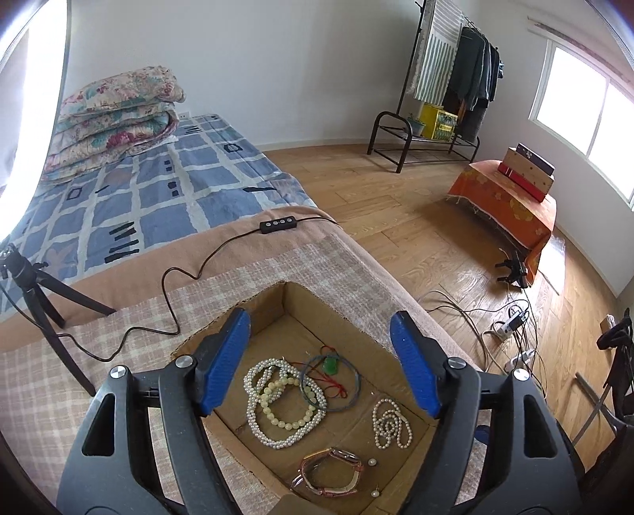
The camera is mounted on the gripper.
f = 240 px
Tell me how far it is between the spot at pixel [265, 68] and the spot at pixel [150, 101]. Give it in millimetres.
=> 838 mm
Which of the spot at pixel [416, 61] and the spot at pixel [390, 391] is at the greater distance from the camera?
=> The spot at pixel [416, 61]
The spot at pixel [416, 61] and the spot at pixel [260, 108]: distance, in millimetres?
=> 1099 mm
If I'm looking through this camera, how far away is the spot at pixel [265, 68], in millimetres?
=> 1120 mm
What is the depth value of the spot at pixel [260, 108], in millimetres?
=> 1294 mm
